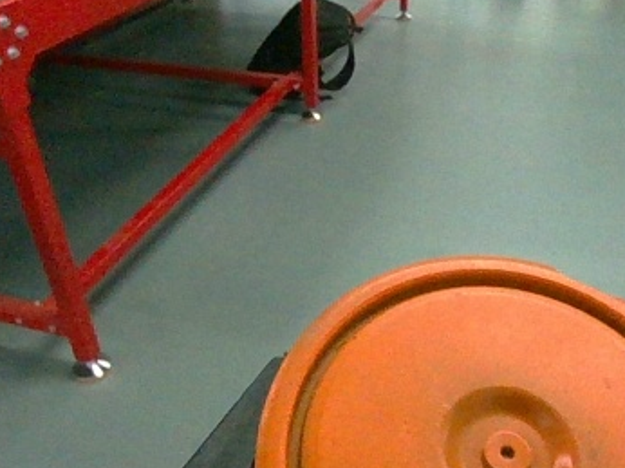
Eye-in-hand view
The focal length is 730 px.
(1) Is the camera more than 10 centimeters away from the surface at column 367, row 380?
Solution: No
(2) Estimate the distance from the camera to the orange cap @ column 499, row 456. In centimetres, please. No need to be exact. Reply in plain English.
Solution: About 7 centimeters.
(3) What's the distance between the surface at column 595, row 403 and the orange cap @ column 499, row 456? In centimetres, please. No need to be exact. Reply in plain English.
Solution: Roughly 1 centimeter in a straight line.
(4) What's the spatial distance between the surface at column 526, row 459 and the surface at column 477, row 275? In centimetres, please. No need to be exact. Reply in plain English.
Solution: I'd say 2 centimeters.
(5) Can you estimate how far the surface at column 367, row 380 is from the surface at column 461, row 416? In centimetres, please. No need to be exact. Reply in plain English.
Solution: It comes to 1 centimeter.
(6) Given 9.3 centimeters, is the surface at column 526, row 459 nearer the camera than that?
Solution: Yes
